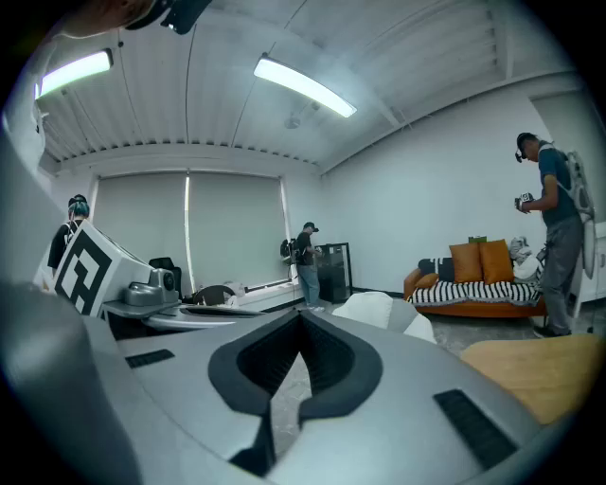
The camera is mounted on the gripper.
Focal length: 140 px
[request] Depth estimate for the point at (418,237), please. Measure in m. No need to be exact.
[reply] The estimated depth of the point at (418,237) from the camera is 1.8 meters.
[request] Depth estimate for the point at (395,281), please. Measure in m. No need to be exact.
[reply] The estimated depth of the point at (395,281) from the camera is 2.1 meters.
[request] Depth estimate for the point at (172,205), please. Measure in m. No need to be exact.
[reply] The estimated depth of the point at (172,205) from the camera is 1.8 meters.
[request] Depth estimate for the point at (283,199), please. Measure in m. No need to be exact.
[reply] The estimated depth of the point at (283,199) from the camera is 2.8 meters.
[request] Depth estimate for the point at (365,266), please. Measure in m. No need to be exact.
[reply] The estimated depth of the point at (365,266) from the camera is 2.6 meters.
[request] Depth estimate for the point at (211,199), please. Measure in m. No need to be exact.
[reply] The estimated depth of the point at (211,199) from the camera is 2.1 meters.
